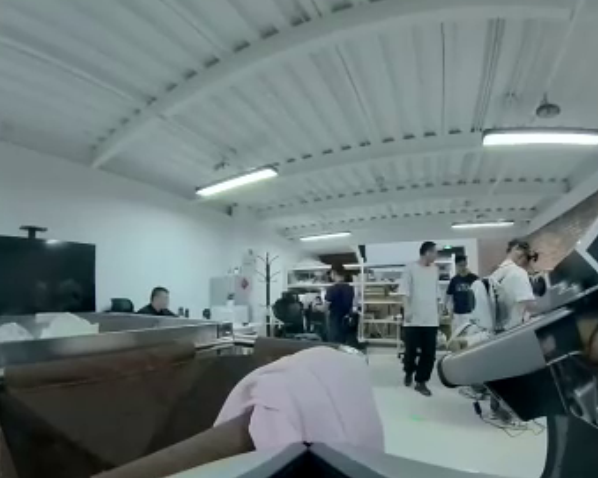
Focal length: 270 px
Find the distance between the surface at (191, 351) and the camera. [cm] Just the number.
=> 39
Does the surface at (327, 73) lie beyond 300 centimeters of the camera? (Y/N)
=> N.
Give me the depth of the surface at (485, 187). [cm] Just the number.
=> 383
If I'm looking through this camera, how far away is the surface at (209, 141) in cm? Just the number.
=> 300
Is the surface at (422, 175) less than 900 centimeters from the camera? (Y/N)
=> Y.
